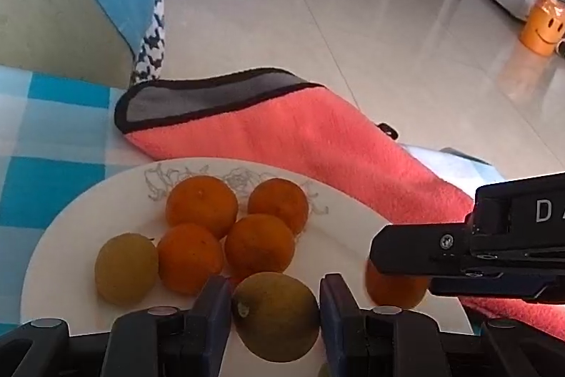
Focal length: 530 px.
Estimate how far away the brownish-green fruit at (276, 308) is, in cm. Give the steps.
True span: about 2.4 cm
Opposite edges: (276, 272), (276, 362)
Span in pixels = 362 - 272 = 90 px
Depth = focal length * true span / span in pixels = 530 * 2.4 / 90 = 14.1 cm
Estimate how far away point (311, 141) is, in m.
0.329
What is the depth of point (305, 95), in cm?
34.6
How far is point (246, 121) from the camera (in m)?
0.329
